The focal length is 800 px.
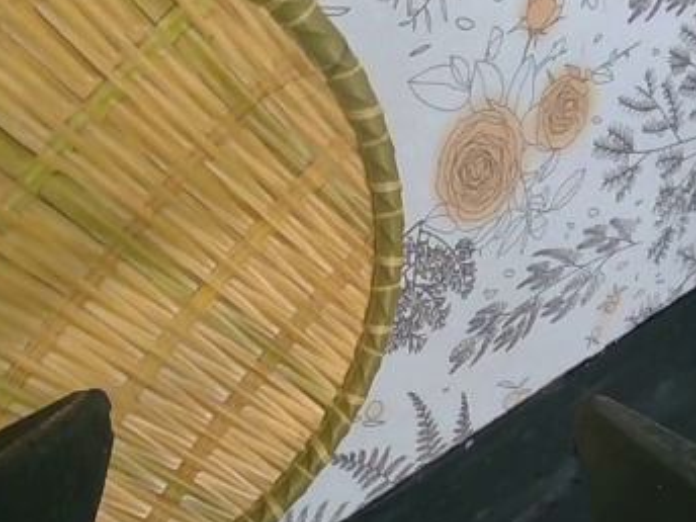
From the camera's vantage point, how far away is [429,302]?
27.4cm

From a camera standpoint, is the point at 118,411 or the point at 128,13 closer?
the point at 128,13

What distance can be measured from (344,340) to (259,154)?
6.1 centimetres

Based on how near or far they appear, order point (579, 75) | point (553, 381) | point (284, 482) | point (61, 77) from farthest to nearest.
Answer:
point (553, 381) → point (579, 75) → point (284, 482) → point (61, 77)

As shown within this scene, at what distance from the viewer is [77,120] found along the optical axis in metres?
0.175

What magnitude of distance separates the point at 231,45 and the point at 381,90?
0.062 meters

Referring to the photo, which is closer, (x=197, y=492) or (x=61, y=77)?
(x=61, y=77)

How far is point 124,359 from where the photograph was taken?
7.94 inches

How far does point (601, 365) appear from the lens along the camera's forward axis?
351 mm

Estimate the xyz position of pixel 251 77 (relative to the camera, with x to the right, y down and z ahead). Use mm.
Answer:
(-23, -43, 191)

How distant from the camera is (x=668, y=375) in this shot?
0.392 meters

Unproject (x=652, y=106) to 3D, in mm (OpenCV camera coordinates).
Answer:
(119, -60, 315)

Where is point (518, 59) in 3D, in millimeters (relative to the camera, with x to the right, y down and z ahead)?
(56, -66, 265)

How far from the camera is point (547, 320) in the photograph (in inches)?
12.47

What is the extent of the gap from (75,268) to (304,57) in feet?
0.243

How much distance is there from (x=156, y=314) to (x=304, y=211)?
0.155ft

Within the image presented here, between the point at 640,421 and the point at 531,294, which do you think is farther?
the point at 531,294

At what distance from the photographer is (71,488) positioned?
0.127m

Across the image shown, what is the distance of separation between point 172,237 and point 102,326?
28mm

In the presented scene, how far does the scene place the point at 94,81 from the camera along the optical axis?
173 millimetres

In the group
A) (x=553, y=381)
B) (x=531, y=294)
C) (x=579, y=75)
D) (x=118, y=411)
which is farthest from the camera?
(x=553, y=381)

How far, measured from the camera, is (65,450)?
0.125 meters
